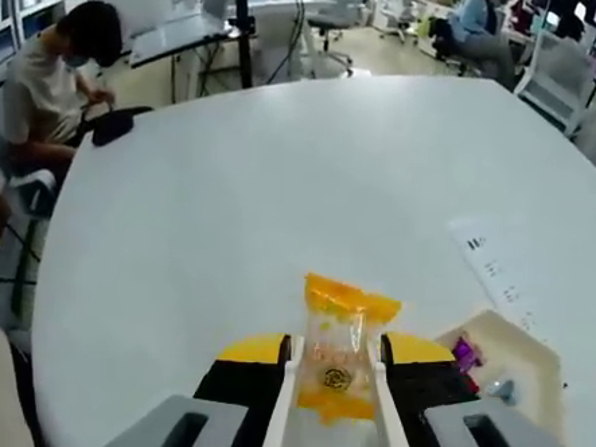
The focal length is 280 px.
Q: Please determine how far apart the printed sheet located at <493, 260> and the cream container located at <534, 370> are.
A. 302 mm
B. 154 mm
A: B
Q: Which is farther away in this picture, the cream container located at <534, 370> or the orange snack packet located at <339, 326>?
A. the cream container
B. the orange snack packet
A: A
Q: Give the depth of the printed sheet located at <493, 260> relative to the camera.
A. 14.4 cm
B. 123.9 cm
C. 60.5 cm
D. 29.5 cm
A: D
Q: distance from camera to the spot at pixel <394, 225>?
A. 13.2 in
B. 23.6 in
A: A
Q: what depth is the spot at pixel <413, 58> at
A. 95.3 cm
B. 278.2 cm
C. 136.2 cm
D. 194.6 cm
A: B
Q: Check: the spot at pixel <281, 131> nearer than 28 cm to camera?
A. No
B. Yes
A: A
